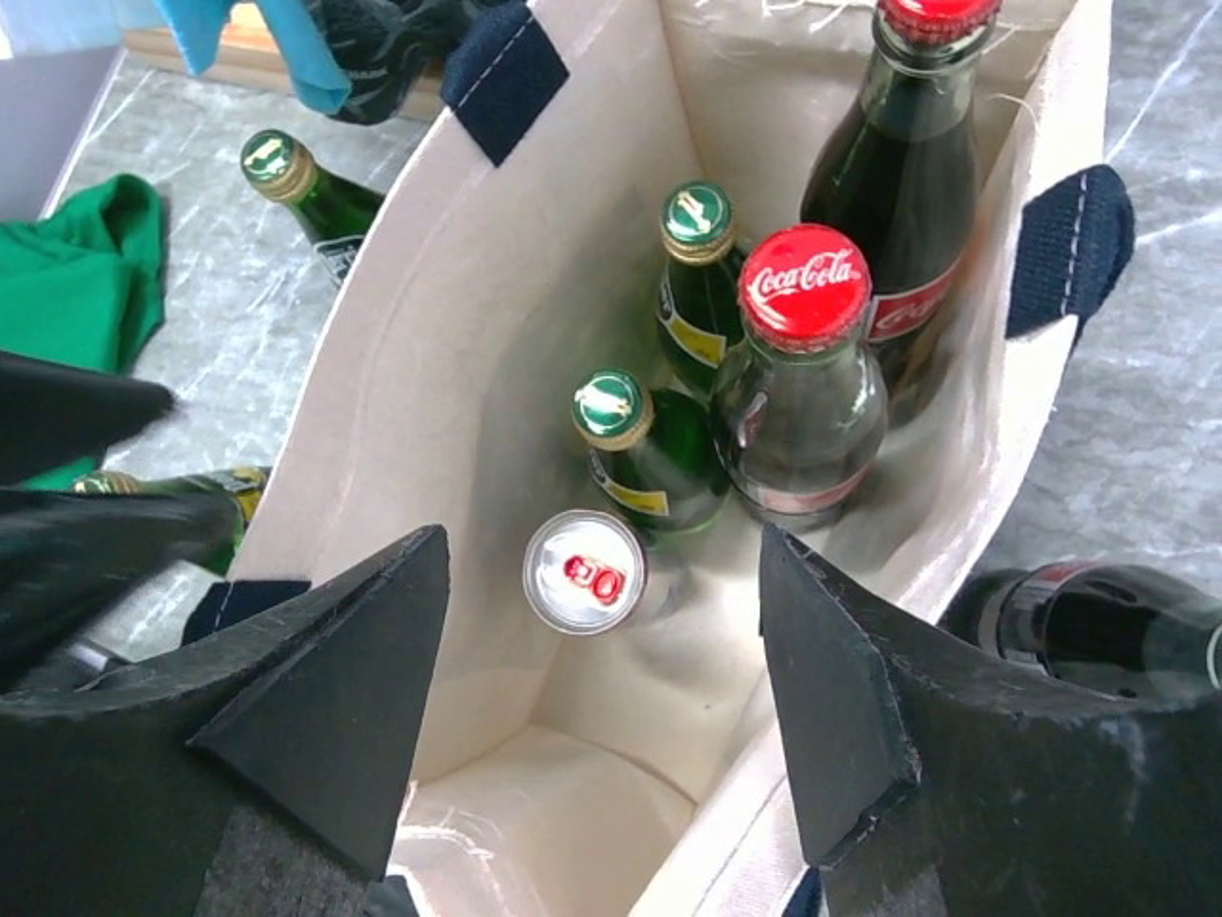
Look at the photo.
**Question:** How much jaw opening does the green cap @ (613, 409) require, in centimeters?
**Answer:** Approx. 2.8 cm

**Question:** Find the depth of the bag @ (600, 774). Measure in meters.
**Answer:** Approx. 0.347 m

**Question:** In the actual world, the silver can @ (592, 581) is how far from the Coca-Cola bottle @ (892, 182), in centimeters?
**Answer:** Approx. 18.3 cm

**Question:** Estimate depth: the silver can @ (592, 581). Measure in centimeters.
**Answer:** Approx. 30.7 cm

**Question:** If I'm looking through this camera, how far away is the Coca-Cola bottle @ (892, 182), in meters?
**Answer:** Approx. 0.224 m

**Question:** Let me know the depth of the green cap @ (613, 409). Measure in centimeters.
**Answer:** Approx. 26.3 cm

